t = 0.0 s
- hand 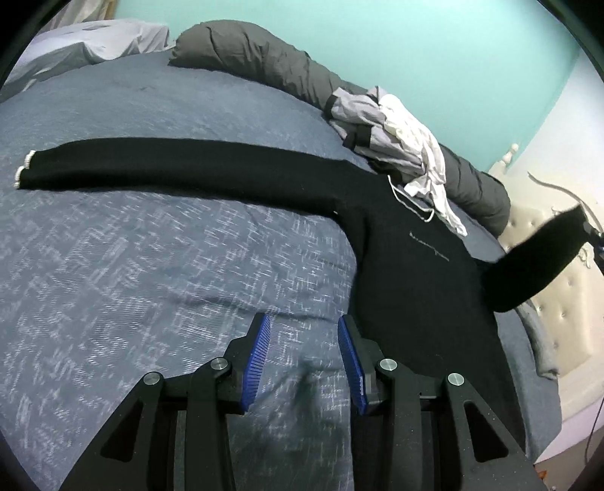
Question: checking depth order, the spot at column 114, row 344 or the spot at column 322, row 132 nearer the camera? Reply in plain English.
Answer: The spot at column 114, row 344 sits closer.

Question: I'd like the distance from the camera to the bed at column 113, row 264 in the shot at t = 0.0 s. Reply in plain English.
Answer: Approximately 130 millimeters.

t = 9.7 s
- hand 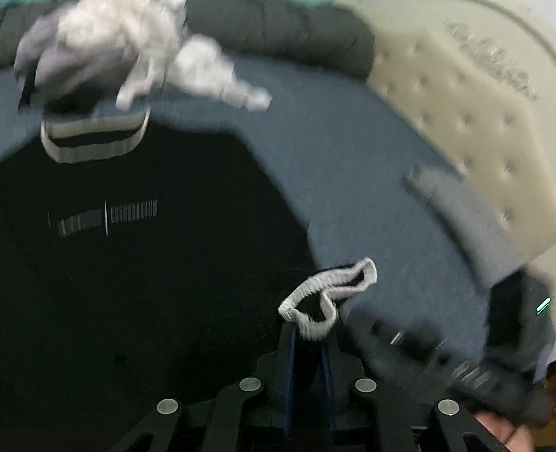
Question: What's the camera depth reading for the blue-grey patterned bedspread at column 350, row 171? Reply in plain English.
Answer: I'd say 475 millimeters.

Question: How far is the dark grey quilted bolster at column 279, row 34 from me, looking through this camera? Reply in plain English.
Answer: 656 millimeters from the camera.

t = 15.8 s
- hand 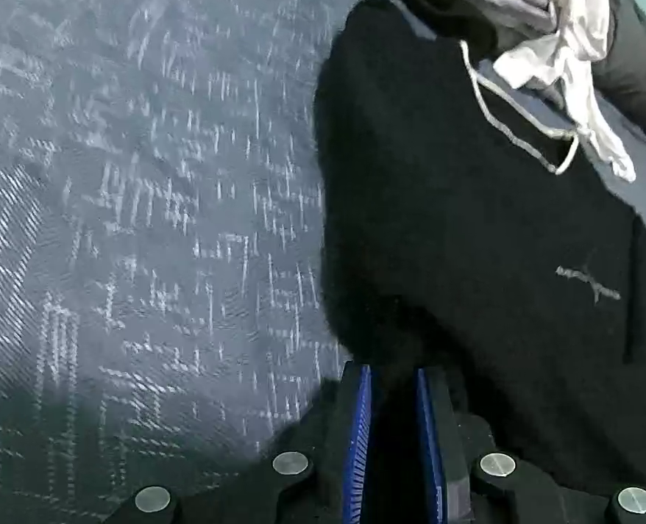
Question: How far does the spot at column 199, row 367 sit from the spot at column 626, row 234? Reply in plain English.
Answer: Around 415 millimeters, point to point.

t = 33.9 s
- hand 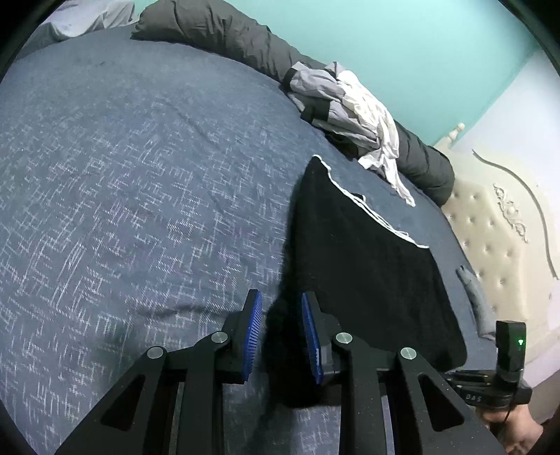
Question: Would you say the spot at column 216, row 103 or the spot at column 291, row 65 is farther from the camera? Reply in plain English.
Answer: The spot at column 291, row 65 is further away.

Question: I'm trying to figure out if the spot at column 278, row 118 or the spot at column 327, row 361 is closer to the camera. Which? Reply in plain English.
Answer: The spot at column 327, row 361 is nearer the lens.

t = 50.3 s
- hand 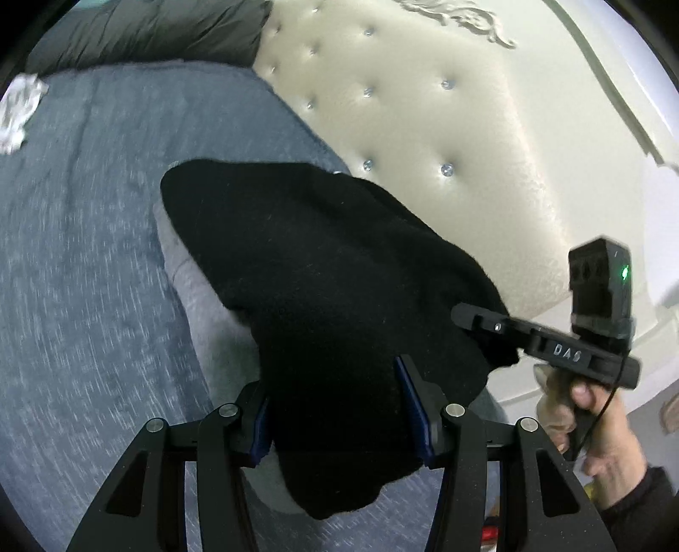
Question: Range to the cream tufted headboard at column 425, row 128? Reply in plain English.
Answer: Roughly 318 millimeters from the viewpoint.

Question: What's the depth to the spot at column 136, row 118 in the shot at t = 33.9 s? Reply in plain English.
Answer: 192 millimeters.

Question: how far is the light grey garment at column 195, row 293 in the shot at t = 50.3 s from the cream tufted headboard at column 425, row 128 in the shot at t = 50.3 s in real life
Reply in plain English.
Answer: Roughly 365 millimeters.

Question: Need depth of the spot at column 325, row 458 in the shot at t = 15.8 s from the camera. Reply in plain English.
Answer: That's 80 millimeters.

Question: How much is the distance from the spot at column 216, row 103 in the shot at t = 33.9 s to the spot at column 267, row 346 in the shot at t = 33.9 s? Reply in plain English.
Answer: I'd say 385 millimeters.

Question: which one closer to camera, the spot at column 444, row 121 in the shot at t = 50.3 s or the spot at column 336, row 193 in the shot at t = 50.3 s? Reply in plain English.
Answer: Should be the spot at column 336, row 193 in the shot at t = 50.3 s.

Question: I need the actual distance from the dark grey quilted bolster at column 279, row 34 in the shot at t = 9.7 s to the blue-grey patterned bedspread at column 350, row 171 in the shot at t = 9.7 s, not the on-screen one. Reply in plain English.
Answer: Estimated: 518 millimeters.

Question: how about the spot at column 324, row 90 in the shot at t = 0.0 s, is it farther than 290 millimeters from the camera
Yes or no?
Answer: Yes.

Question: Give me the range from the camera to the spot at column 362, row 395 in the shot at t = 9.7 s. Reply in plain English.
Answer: The spot at column 362, row 395 in the shot at t = 9.7 s sits about 62 millimeters away.

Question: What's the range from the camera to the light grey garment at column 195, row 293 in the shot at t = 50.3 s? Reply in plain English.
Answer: Approximately 158 millimeters.

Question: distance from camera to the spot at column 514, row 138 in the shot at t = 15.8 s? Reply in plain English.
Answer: Close to 314 millimeters.

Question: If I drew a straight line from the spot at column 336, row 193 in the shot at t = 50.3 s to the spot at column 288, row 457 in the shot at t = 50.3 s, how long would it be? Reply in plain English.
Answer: 208 millimeters or so.

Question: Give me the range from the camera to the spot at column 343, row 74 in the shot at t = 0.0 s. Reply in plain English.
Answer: I'd estimate 867 millimeters.

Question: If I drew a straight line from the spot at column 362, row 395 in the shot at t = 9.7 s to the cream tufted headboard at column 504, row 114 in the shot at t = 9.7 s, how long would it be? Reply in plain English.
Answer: Straight line: 829 millimeters.

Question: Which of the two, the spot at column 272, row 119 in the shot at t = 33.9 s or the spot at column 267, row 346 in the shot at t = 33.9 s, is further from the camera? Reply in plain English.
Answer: The spot at column 272, row 119 in the shot at t = 33.9 s is the more distant one.

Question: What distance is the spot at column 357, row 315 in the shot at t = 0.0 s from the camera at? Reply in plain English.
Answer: The depth is 216 millimeters.

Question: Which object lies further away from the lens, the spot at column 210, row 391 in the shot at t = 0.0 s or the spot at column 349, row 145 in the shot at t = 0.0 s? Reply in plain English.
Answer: the spot at column 349, row 145 in the shot at t = 0.0 s

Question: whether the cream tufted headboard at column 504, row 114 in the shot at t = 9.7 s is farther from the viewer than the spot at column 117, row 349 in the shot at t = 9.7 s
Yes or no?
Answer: Yes.

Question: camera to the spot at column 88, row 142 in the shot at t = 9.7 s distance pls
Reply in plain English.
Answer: The camera is 288 millimeters from the spot at column 88, row 142 in the shot at t = 9.7 s.

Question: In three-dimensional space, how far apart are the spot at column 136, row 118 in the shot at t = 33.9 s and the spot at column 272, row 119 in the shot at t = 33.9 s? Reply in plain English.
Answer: I'd say 290 millimeters.

